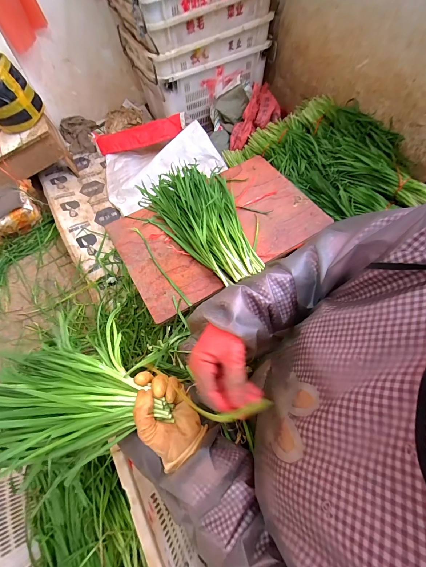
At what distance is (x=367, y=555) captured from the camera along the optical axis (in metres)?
0.174

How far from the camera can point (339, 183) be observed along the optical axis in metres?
1.107

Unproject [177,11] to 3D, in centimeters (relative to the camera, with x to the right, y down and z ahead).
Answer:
(-15.9, -123.4, 117.0)

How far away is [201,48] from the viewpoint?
1.308m

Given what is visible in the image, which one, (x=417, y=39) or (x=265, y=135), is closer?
(x=417, y=39)

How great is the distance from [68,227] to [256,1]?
55.69 inches

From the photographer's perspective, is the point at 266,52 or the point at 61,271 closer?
the point at 61,271

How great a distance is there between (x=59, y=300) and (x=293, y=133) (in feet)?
4.575

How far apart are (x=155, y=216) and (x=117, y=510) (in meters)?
0.858

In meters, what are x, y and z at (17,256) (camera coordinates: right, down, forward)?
(-0.990, -0.139, 1.309)

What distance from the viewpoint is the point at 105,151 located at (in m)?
1.573

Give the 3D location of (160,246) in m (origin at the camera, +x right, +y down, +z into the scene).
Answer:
(-0.157, -0.110, 0.770)

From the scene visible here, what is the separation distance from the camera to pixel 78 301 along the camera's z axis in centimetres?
113.0

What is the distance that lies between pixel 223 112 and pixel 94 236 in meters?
0.995

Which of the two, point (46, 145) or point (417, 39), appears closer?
point (417, 39)

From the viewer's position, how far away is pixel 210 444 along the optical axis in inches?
14.17

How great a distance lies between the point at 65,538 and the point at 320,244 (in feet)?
3.251

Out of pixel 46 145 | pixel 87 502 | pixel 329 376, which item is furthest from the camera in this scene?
pixel 46 145

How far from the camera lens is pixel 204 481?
0.319 meters

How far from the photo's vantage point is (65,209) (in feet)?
4.368

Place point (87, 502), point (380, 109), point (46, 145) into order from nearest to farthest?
1. point (87, 502)
2. point (380, 109)
3. point (46, 145)

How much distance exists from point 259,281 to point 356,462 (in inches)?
9.43

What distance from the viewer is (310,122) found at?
138.6 centimetres
